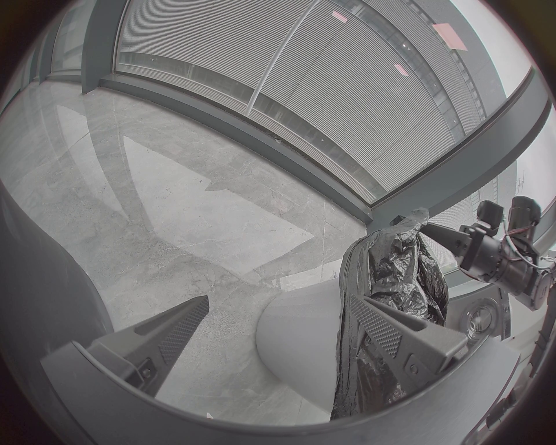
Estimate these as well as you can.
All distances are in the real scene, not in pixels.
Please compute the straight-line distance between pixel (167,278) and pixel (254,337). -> 0.190 m
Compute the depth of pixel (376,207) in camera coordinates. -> 0.581 m
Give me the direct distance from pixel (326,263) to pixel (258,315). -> 0.238 m
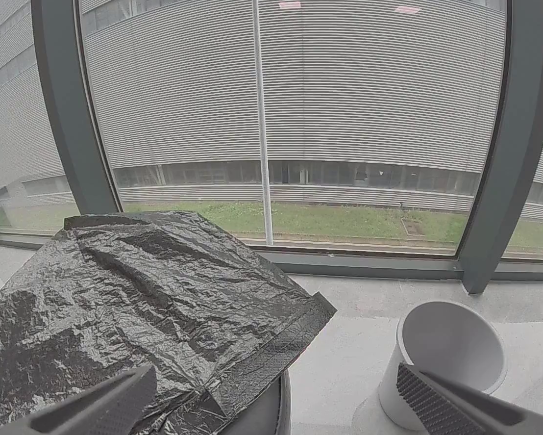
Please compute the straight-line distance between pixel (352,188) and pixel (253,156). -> 0.334 m
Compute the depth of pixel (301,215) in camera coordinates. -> 0.873 m
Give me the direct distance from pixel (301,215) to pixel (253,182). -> 0.201 m
